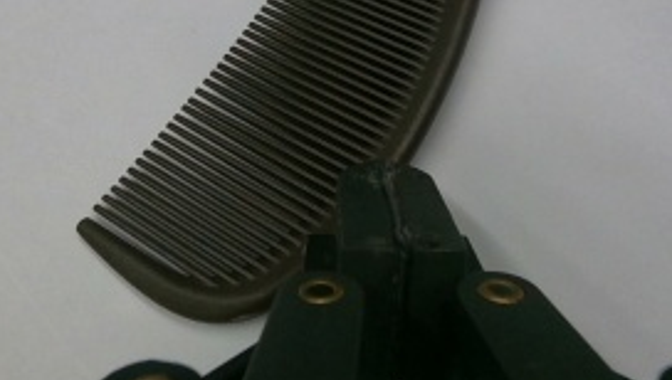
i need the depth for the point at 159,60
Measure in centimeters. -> 13.4 centimeters
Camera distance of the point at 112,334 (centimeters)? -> 11.0 centimeters
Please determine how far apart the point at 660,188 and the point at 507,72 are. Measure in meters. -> 0.042 meters
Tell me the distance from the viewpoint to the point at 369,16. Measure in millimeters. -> 135 millimeters
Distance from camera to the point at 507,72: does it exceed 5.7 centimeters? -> yes
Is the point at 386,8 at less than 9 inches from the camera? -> yes
